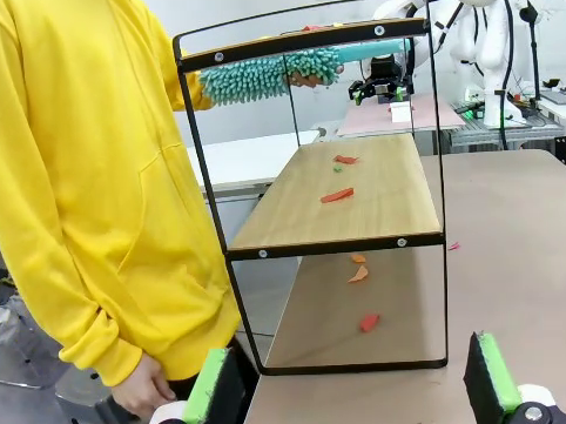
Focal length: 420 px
The camera is separated from the spot at <152, 88> by 565 millimeters.
From the viewpoint of this photo, the spot at <302, 370> is 439 millimeters away.
A straight line from the spot at <152, 88> to the shelf at <348, 195> would be 317 millimeters long.
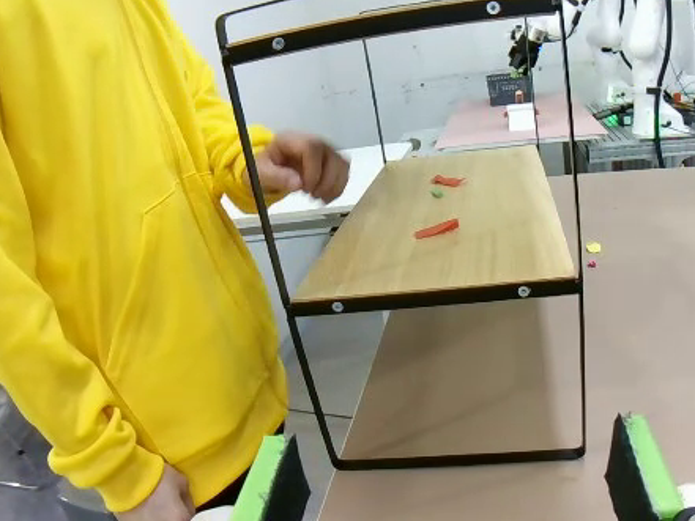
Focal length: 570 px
The camera is separated from the shelf at <505, 238> by 426 millimeters.
From the viewpoint of this photo, the spot at <267, 480> is 121 millimeters away.
A straight line from the spot at <263, 419> to the shelf at <505, 238> would be 391 millimeters long.
